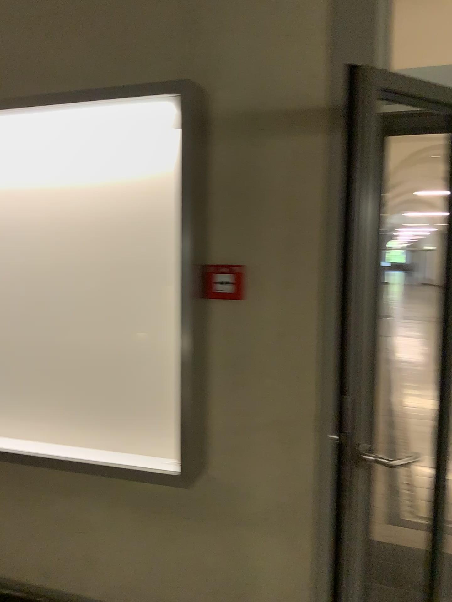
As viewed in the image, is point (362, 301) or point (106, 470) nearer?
point (362, 301)

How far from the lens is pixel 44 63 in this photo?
2.14 metres

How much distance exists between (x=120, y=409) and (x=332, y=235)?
112 centimetres

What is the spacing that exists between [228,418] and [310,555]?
23.4 inches

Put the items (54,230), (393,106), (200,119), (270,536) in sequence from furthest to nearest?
(54,230) > (270,536) > (200,119) > (393,106)

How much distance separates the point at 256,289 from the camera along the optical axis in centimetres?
190

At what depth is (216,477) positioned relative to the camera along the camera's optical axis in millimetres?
2018

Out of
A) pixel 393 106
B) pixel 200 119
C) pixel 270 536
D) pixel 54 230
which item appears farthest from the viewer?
pixel 54 230

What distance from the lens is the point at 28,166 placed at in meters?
2.16

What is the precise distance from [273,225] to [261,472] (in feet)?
3.13

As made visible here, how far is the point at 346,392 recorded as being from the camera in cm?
156

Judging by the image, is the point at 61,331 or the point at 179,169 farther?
the point at 61,331

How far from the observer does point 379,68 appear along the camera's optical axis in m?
1.67

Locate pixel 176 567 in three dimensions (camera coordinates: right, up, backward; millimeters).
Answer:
(-203, -1141, -2100)

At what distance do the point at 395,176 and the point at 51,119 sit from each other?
4.55 feet

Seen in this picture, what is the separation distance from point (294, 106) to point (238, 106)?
214 millimetres

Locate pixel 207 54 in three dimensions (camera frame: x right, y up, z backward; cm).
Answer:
(-7, 91, -190)

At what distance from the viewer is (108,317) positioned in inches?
82.0

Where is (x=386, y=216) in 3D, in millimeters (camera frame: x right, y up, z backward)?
(645, 313, -2010)

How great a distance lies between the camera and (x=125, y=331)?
2066 mm

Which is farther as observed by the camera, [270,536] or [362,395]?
[270,536]

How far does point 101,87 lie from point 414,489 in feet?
10.3

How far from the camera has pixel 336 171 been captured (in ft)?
5.82
